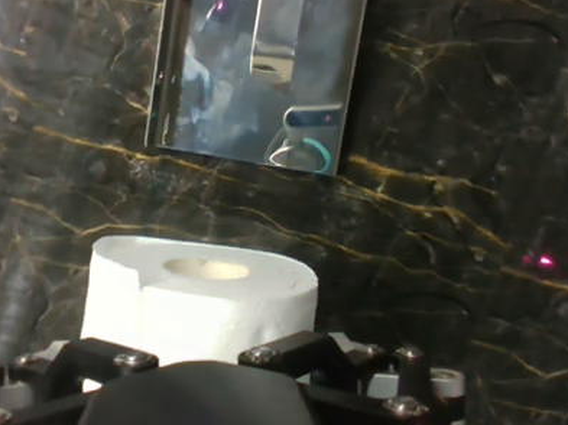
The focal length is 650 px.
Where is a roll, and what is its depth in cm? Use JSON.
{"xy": [191, 301], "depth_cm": 25.1}
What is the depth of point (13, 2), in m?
0.344
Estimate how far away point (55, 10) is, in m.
0.343
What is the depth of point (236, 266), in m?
0.309
